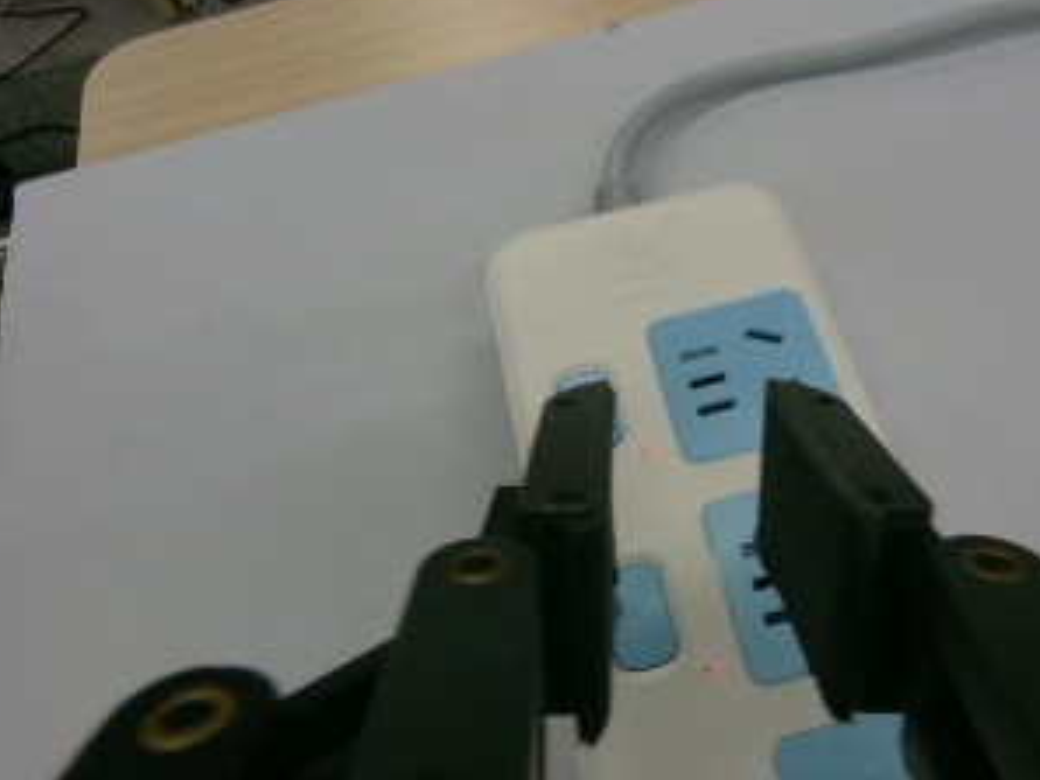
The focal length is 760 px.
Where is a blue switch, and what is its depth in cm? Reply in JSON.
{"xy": [646, 648], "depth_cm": 13.2}
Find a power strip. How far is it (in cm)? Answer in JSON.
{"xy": [656, 295], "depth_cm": 16.5}
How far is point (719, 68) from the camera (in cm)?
23.0
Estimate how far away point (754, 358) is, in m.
0.16
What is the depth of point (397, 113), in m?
0.24
